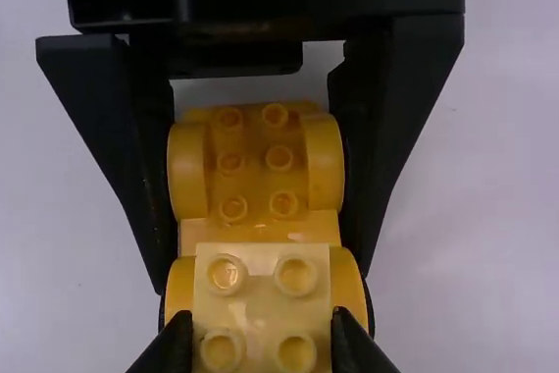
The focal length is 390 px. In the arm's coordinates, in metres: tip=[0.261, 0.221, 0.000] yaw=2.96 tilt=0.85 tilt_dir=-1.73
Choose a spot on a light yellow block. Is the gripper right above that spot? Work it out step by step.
Light yellow block: pixel (261, 294)
Spot straight below the gripper: (259, 332)
Offset right in the image ~ 0.002 m
Offset up in the image ~ 0.007 m
Image right, in the arm's axes = (cos(yaw), sin(yaw)) = (cos(2.96), sin(2.96)) = (-0.984, 0.181)
Image up, in the arm's axes = (-sin(yaw), cos(yaw)) = (-0.181, -0.984)
Move = offset right * image right + offset up * image up = 0.002 * (-0.984, 0.181) + 0.007 * (-0.181, -0.984) = (-0.003, -0.007) m
Goal = tip + move = (0.261, 0.221) + (-0.003, -0.007) = (0.258, 0.214) m
Length of the move = sqrt((-0.003)**2 + (-0.007)**2) = 0.008 m
Lined up (within 0.02 m)? 0.008 < 0.02, so yes
